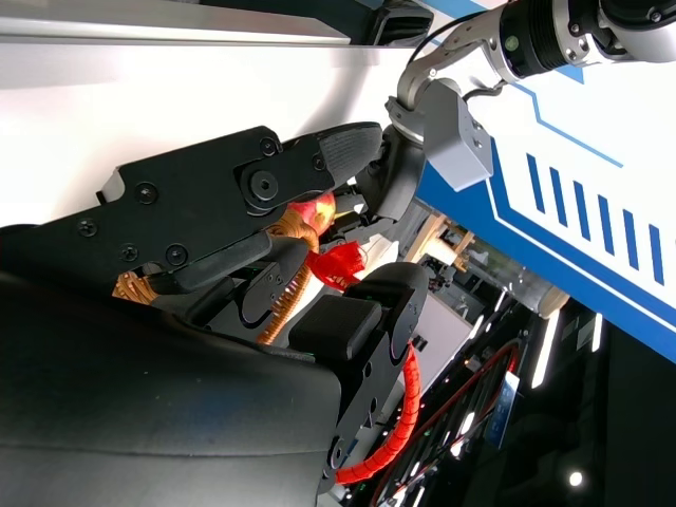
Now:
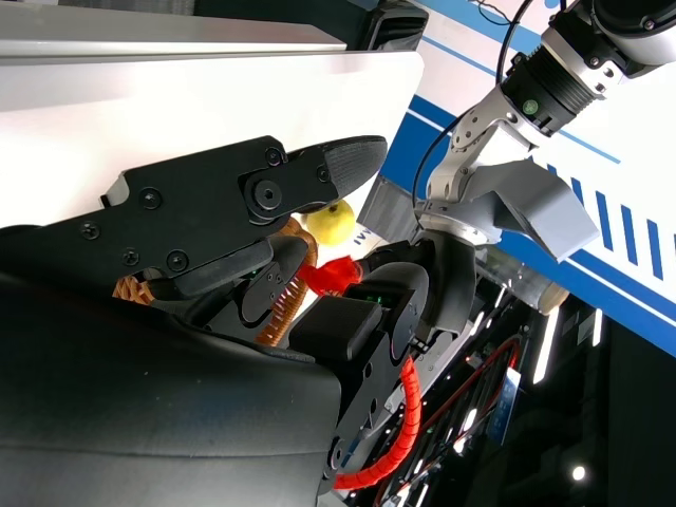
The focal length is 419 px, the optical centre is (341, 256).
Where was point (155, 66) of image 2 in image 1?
[155, 51]
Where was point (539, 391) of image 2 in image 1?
[537, 395]
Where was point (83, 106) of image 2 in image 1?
[81, 88]
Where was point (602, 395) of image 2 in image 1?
[600, 401]
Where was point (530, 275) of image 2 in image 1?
[531, 278]
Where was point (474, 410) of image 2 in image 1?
[472, 413]
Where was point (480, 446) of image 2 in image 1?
[477, 449]
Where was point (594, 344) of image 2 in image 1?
[593, 350]
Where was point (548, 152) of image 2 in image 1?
[551, 155]
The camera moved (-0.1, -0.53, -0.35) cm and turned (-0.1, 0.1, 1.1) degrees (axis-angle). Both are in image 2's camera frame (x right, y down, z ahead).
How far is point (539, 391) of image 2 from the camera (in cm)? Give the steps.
Match in image 1: (537, 395)
Lens distortion: small
Corrected for the turn = (537, 395) rotated by (0.1, -0.1, -1.1) degrees = (539, 390)
Parallax in y = 390 - 391 = -1 px, too small to triangulate
Depth ~ 413.9 cm
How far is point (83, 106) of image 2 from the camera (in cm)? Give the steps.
Match in image 1: (81, 88)
Lens distortion: small
Corrected for the turn = (81, 88) rotated by (0.1, -0.1, -1.1) degrees = (77, 92)
Parallax in y = 92 - 106 = -14 px
Pixels from centre = 92 - 256 = -164 px
Depth = (focal length * move down - pixels from centre * move ahead) / parallax = (419 * (-0.53) - (-164) * (-0.35)) / (-14) = (-222.07 - 57.4) / (-14) = -279.47 / (-14) = 20.0 cm
